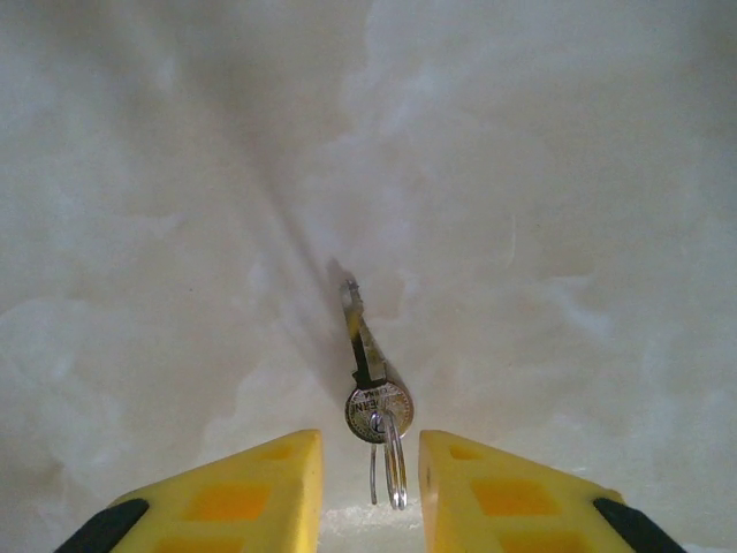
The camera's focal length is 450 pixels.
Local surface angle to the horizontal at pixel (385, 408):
11 deg
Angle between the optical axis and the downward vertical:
11 deg
